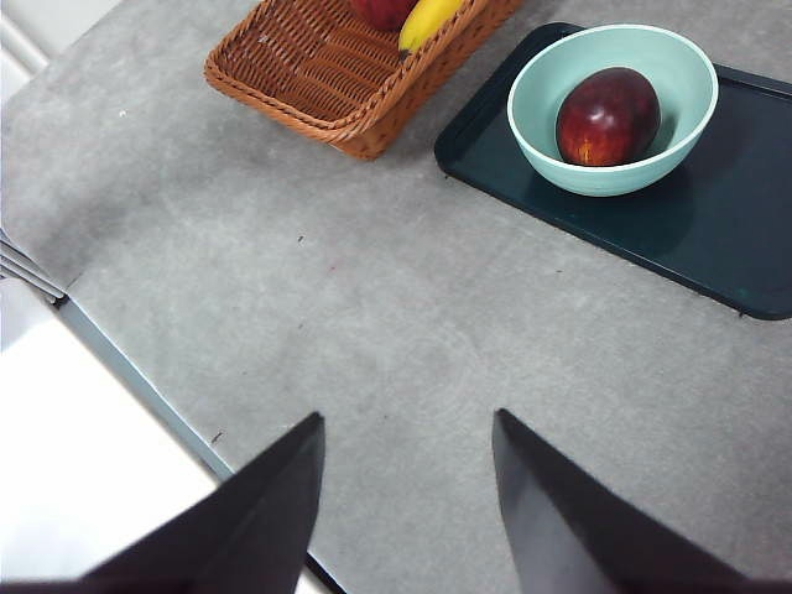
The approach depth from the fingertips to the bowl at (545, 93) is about 0.31 meters.
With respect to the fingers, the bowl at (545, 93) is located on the right.
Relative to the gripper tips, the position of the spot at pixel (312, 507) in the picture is lower.
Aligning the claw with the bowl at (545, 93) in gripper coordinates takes 0.10 meters to the right and 0.06 meters up.
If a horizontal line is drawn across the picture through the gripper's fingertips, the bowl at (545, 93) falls above it.
